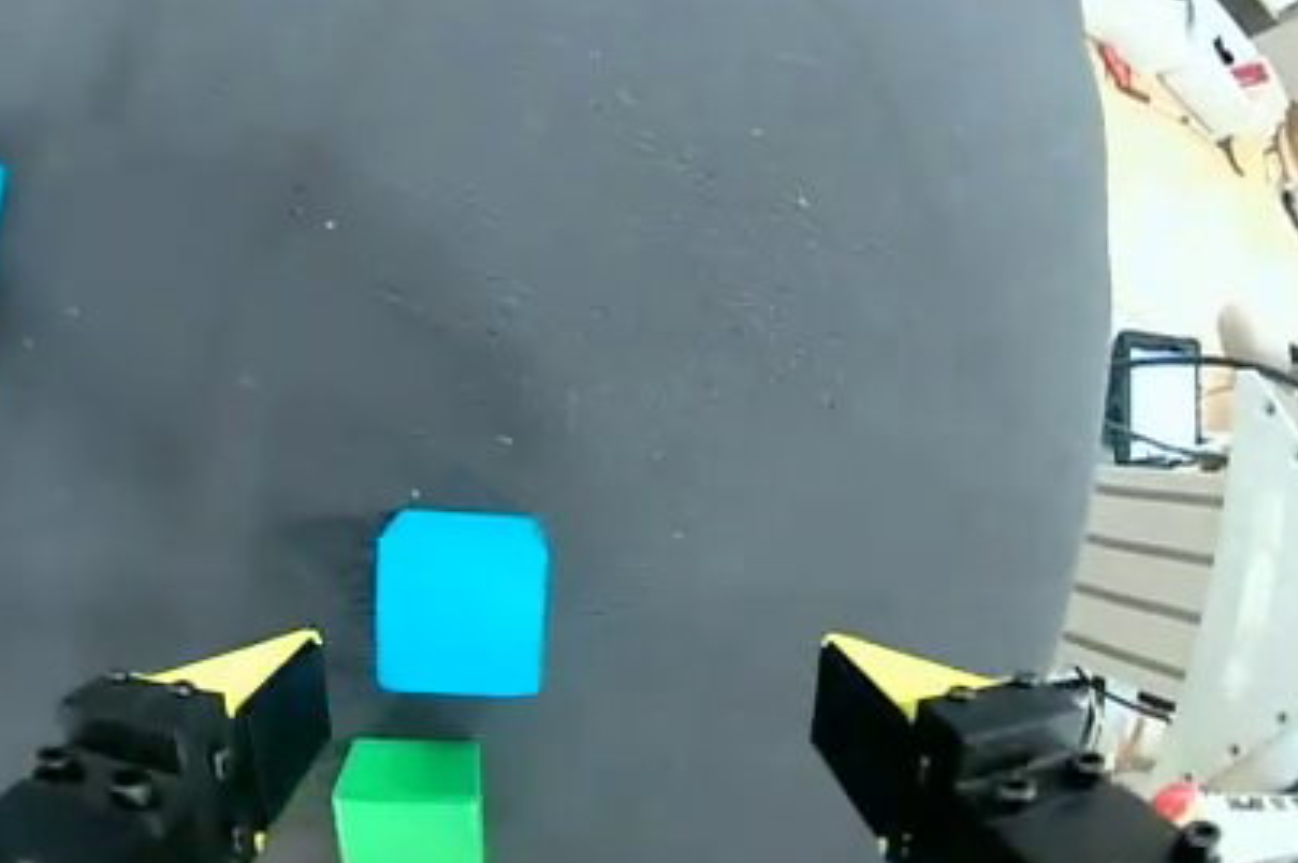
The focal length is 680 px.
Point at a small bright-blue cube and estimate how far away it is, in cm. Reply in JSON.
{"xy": [462, 578], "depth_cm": 11.7}
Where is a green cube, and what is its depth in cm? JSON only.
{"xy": [413, 848], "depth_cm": 11.4}
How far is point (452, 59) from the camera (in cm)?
14.8
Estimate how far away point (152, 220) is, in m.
0.138
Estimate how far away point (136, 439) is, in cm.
13.6
